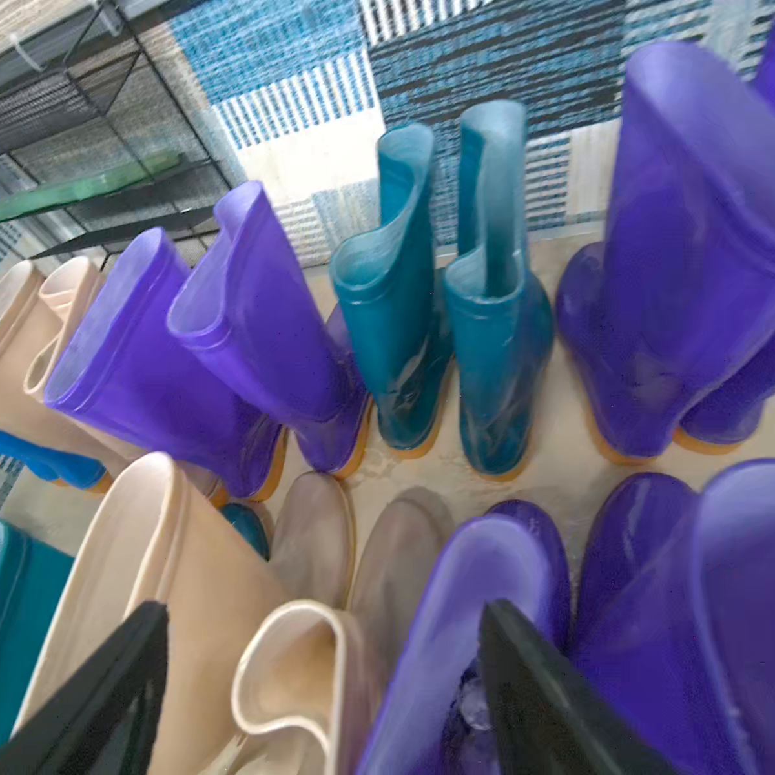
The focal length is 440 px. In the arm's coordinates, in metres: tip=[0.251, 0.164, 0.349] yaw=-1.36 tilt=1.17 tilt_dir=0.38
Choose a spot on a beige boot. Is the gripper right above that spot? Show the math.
Beige boot: pixel (161, 550)
Going straight down, the gripper lands at: (404, 678)
Gap right in the picture ≈ -0.110 m
Gap up in the picture ≈ 0.050 m
Picture right, in the arm's axes = (cos(yaw), sin(yaw)) = (cos(-1.36), sin(-1.36)) = (0.209, -0.978)
Picture up, in the arm's axes = (-sin(yaw), cos(yaw)) = (0.978, 0.209)
Move = gap right · picture right + gap up · picture up = -0.110 · (0.209, -0.978) + 0.050 · (0.978, 0.209) = (0.026, 0.118) m
Target = tip + move = (0.251, 0.164) + (0.026, 0.118) = (0.277, 0.282) m
Length of the move = √(0.026² + 0.118²) = 0.121 m
Lined up (within 0.02 m)? 0.121 ≥ 0.02, so no
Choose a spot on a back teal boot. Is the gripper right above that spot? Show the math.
Back teal boot: pixel (496, 297)
Going straight down, the gripper lands at: (404, 678)
Gap right in the picture ≈ 0.065 m
Gap up in the picture ≈ 0.155 m
Picture right, in the arm's axes = (cos(yaw), sin(yaw)) = (cos(-1.36), sin(-1.36)) = (0.209, -0.978)
Picture up, in the arm's axes = (-sin(yaw), cos(yaw)) = (0.978, 0.209)
Move = gap right · picture right + gap up · picture up = 0.065 · (0.209, -0.978) + 0.155 · (0.978, 0.209) = (0.165, -0.031) m
Target = tip + move = (0.251, 0.164) + (0.165, -0.031) = (0.416, 0.133) m
Length of the move = √(0.165² + (-0.031)²) = 0.168 m
Lined up (within 0.02 m)? 0.168 ≥ 0.02, so no
